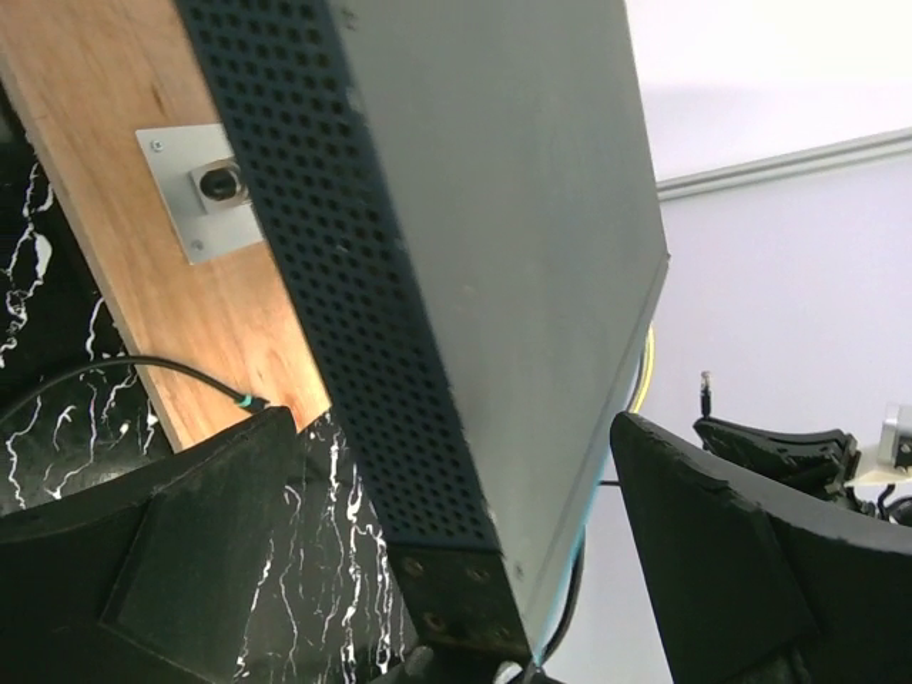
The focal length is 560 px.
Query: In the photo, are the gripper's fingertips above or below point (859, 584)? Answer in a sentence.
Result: The gripper's fingertips appear above point (859, 584) in the photo.
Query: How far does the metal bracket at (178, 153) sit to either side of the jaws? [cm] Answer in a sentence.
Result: Measured left/right from the fingertips, the metal bracket at (178, 153) sits 21.2 cm to the left.
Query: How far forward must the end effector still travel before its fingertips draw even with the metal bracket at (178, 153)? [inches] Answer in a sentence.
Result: For the fingertips to be even with the metal bracket at (178, 153), the arm must advance 11.8 in.
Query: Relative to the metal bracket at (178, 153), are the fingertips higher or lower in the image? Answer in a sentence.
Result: In the image, the fingertips appear lower than the metal bracket at (178, 153).
